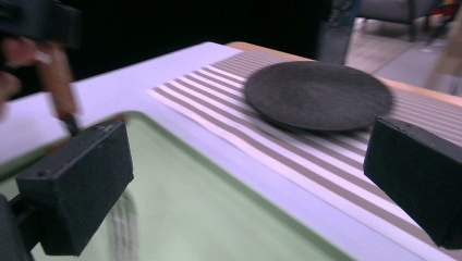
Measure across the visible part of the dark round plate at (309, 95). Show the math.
Real size ≈ 19.7 cm
Edge pixels: (244, 92), (392, 99)
Apparent size = √((392 − 244)² + (99 − 92)²) = 148 px
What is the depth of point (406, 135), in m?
0.07
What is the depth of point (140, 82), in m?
0.44
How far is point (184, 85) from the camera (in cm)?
42.0
